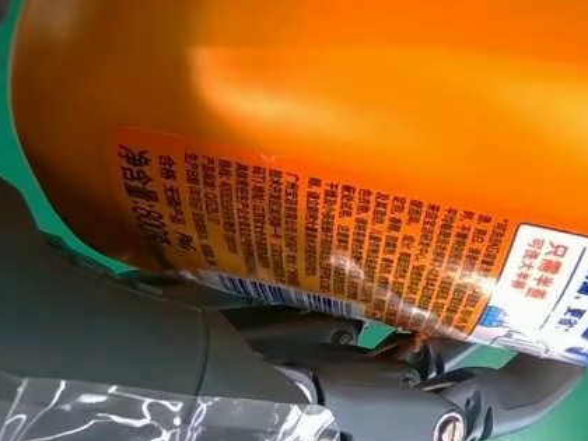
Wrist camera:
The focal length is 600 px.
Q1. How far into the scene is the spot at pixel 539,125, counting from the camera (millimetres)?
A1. Roughly 80 mm.

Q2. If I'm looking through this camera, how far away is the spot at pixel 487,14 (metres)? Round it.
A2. Roughly 0.08 m.

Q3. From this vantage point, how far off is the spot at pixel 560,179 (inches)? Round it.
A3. Roughly 3 in.

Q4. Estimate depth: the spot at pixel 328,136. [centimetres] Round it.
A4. Roughly 9 cm.

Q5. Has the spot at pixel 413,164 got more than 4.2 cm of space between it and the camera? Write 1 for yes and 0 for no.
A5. 1

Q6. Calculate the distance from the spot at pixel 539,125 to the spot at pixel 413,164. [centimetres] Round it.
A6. Roughly 2 cm.

